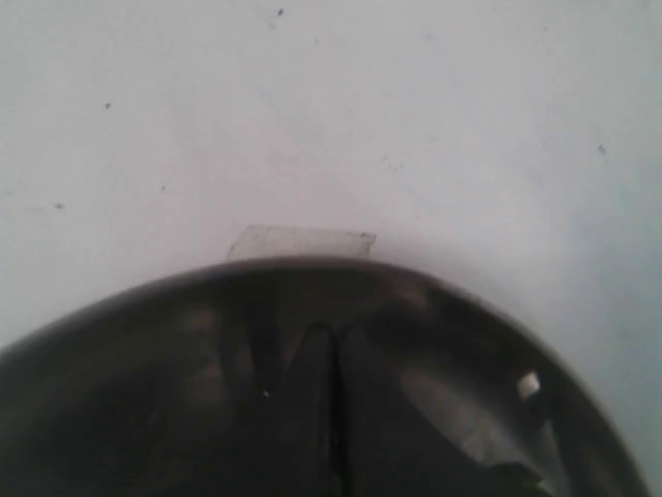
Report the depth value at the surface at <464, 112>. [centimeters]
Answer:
It's about 20 centimeters away.
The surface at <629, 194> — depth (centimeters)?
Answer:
The camera is 23 centimeters from the surface at <629, 194>.
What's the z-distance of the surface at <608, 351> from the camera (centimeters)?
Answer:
It's about 20 centimeters away.
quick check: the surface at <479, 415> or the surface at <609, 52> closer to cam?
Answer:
I'd say the surface at <479, 415>.
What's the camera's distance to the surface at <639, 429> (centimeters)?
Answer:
Estimated at 20 centimeters.
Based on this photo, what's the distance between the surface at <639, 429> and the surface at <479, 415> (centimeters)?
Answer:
Just about 8 centimeters.
